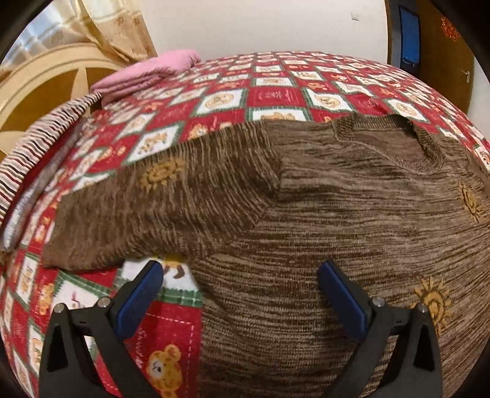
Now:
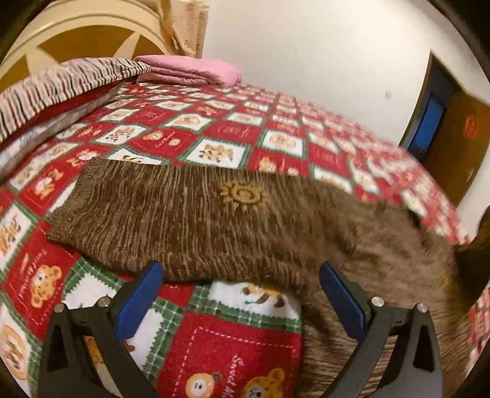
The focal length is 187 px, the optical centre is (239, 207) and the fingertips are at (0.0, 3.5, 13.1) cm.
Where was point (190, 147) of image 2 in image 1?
[133, 148]
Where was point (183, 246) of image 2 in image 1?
[110, 239]
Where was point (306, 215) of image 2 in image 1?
[217, 167]
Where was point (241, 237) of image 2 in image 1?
[146, 215]
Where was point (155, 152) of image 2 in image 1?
[105, 168]
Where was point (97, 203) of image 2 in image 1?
[66, 229]
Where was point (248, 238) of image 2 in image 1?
[149, 215]
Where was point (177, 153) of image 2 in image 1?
[121, 160]
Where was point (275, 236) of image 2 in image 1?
[177, 203]
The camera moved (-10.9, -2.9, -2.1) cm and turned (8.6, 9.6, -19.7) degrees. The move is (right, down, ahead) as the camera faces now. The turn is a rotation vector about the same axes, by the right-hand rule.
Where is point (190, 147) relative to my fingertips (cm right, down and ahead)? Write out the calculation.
In image 1: (133, 148)
Lens distortion: too large to triangulate
Depth ≈ 26.2 cm
Right of the camera ≈ -7.3 cm
Down from the camera ≈ -9.0 cm
Offset = (right, down, depth) - fingertips = (-7.3, -9.0, 26.2) - (0.0, 3.5, 13.1) = (-7.3, -12.5, 13.1) cm
Between the fingers? no
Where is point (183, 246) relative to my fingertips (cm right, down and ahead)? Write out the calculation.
In image 1: (110, 239)
Lens distortion: too large to triangulate
Depth ≈ 14.2 cm
Right of the camera ≈ -4.5 cm
Down from the camera ≈ 3.1 cm
Offset = (right, down, depth) - fingertips = (-4.5, 3.1, 14.2) - (0.0, 3.5, 13.1) = (-4.5, -0.4, 1.1) cm
Between the fingers? maybe
